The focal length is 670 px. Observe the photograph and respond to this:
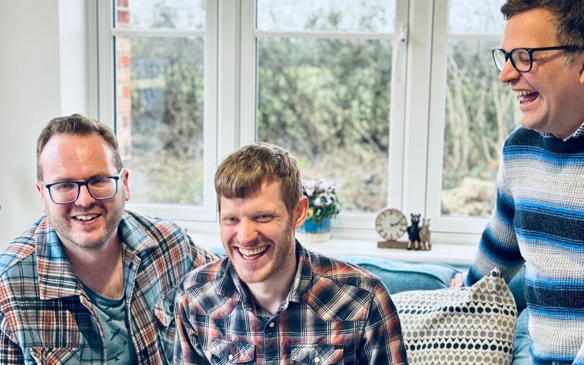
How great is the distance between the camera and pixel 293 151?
10.2ft

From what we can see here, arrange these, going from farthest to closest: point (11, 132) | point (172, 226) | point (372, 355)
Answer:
point (11, 132), point (172, 226), point (372, 355)

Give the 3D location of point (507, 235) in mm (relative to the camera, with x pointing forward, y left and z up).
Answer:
(1936, -626, -153)

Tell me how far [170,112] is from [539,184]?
1.94m

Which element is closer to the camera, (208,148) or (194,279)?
(194,279)

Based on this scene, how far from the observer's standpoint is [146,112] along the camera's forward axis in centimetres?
320

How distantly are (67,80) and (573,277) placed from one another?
224 centimetres

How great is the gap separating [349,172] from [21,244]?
162 centimetres

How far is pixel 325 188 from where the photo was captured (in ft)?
9.61

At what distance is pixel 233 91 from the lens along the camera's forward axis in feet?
10.0

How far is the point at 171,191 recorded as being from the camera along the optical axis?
3.24 m

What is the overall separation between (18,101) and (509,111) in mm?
2136

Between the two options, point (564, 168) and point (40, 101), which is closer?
point (564, 168)

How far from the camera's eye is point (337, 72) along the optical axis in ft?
9.95

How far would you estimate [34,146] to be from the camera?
2877mm

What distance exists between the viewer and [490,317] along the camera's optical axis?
2.02 m

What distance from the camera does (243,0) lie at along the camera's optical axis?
3020mm

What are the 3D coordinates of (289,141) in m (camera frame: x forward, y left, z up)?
(3.11, 0.01, 0.19)

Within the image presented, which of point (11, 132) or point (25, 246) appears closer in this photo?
point (25, 246)

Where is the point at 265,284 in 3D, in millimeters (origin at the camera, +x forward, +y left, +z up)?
(1633, 65, -249)

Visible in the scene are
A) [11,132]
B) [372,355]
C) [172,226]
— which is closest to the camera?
[372,355]

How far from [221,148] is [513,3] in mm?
1777

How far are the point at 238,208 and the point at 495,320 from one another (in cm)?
95
